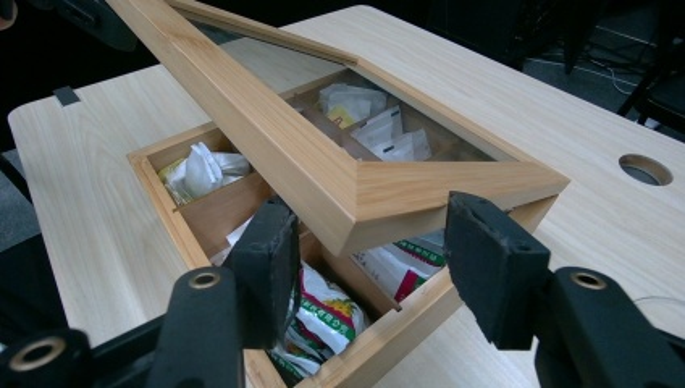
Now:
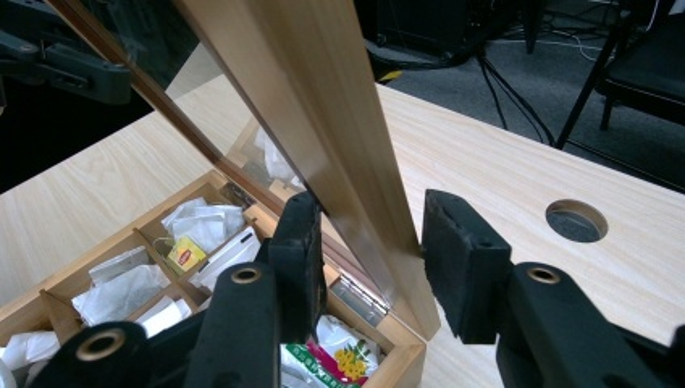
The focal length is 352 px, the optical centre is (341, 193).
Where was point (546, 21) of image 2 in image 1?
[585, 50]
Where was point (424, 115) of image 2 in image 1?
[509, 77]
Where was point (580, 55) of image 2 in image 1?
[612, 86]
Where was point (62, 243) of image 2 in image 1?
[190, 118]
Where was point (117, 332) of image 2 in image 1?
on the gripper
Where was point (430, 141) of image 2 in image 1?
[516, 96]
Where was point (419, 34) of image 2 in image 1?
[464, 38]
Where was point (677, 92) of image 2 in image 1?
out of view
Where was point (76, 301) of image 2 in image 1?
hidden
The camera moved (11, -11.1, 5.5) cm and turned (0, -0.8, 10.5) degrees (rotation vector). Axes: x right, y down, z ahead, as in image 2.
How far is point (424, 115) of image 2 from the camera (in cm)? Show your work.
Match in image 1: (509, 77)
Lens distortion: small
Without the rotation = (509, 77) rotated by (0, 0.8, -10.5) degrees = (491, 47)
Shift in y = 47 − 115 = -68 px
Pixels from centre = 47 − 193 = -146 px
Depth = (focal length × move down − pixels from centre × move ahead) ÷ shift = (352 × (-11.1) − (-146) × 5.5) ÷ (-68) = (-3907.2 − (-803)) ÷ (-68) = -3104.2 ÷ (-68) = 45.6 cm
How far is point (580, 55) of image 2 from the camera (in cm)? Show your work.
Match in image 1: (612, 86)
Lens distortion: small
Without the rotation = (612, 86) rotated by (0, 0.8, -10.5) degrees = (595, 36)
Shift in y = 36 − 55 = -19 px
Pixels from centre = 36 − 193 = -157 px
Depth = (focal length × move down − pixels from centre × move ahead) ÷ shift = (352 × (-11.1) − (-157) × 5.5) ÷ (-19) = (-3907.2 − (-863.5)) ÷ (-19) = -3043.7 ÷ (-19) = 160.2 cm
